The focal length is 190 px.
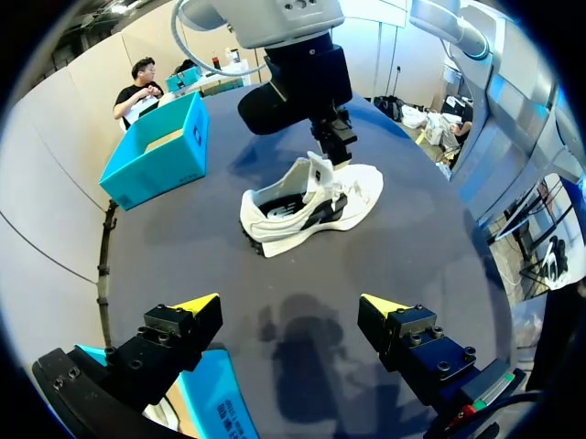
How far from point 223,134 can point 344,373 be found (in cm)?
69.2

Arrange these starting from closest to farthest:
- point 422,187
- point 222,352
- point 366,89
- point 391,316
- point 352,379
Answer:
point 391,316
point 352,379
point 222,352
point 422,187
point 366,89

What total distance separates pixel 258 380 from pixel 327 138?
36.9cm

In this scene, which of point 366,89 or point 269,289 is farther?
point 366,89

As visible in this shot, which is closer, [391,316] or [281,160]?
[391,316]

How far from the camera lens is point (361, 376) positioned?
225 millimetres

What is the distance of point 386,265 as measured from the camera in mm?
317

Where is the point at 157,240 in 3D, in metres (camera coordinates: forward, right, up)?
(0.377, -0.316, -0.038)

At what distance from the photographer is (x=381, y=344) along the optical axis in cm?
7.4

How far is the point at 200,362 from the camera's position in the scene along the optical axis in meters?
0.242

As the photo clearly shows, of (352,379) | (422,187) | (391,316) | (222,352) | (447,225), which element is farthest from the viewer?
(422,187)

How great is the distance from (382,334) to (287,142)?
1.696 feet

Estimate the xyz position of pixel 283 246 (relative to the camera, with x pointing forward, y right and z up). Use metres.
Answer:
(0.333, -0.014, -0.039)

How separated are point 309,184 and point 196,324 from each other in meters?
0.246

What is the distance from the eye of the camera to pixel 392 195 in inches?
15.50

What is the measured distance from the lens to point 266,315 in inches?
11.47

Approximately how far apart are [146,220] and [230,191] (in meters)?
0.249

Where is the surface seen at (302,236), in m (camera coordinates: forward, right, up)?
(0.333, 0.020, -0.021)

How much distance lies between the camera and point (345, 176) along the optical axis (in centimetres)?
32.5

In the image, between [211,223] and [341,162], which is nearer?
[341,162]

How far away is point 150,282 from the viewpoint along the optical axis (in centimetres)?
32.5

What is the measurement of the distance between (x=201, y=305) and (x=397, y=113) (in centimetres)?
256.1

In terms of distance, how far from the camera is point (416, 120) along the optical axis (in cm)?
173.2
